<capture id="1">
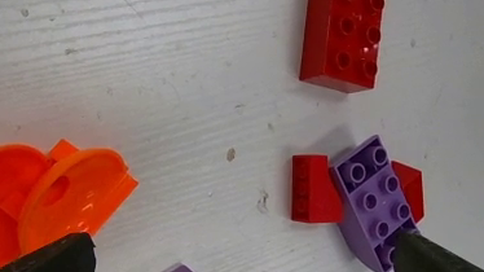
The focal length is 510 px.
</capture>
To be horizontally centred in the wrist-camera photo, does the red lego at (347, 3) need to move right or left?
Left
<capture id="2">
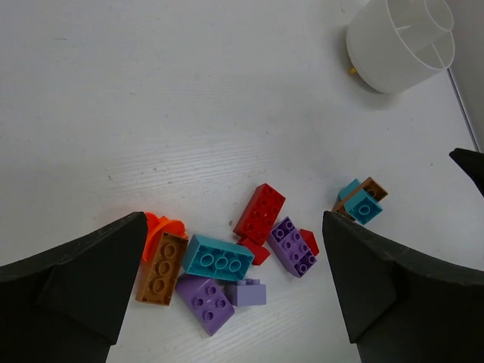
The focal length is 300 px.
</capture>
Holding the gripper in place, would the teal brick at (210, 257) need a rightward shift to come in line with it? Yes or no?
Yes
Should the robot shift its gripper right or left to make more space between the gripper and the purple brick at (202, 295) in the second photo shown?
Right
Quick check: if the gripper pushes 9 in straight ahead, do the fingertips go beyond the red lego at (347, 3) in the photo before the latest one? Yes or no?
Yes
